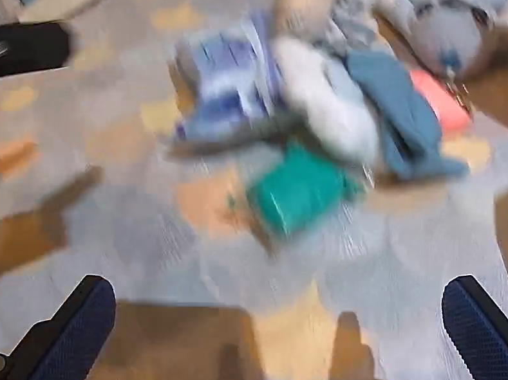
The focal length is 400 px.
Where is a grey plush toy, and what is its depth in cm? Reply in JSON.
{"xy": [453, 26], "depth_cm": 24.6}
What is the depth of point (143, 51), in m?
0.344
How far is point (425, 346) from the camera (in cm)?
15.9
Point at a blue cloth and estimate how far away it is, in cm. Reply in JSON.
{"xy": [402, 114], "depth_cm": 19.5}
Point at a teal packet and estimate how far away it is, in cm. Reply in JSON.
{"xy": [297, 195], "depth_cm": 18.9}
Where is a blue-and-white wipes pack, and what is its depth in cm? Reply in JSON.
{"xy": [228, 71], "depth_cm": 22.5}
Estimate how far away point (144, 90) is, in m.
0.304
